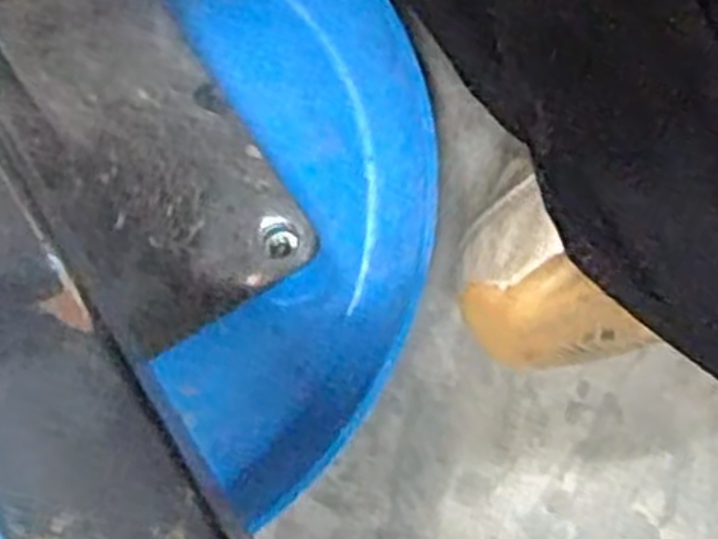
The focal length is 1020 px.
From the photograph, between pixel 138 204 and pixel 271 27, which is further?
pixel 271 27

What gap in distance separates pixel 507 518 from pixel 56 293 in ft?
0.590

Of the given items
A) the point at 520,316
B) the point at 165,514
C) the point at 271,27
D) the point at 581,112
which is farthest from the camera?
the point at 271,27

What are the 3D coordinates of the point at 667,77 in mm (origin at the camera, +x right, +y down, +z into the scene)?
(67, -41, 221)

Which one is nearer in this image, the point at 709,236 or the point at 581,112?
the point at 709,236

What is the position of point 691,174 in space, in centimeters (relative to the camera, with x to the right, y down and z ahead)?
(7.1, -2.0, 21.8)

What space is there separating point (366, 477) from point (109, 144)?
0.467 feet

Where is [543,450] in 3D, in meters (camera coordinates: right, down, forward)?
(0.063, 0.062, 0.347)

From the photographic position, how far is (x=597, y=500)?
1.120 ft

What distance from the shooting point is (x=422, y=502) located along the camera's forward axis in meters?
0.344

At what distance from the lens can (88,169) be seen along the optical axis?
0.341 meters

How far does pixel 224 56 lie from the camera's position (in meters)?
0.395

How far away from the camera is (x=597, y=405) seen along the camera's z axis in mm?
351

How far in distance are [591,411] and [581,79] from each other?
137 mm

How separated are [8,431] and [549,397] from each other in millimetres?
194

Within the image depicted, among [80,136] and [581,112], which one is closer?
[581,112]

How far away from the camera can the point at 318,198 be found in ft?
1.224

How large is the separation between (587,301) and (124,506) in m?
0.133

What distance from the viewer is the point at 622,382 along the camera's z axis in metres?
0.353

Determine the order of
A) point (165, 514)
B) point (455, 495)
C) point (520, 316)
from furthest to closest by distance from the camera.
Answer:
point (455, 495) > point (520, 316) > point (165, 514)

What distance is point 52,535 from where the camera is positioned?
0.212 meters

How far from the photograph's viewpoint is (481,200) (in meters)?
0.374

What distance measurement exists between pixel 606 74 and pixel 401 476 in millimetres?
163
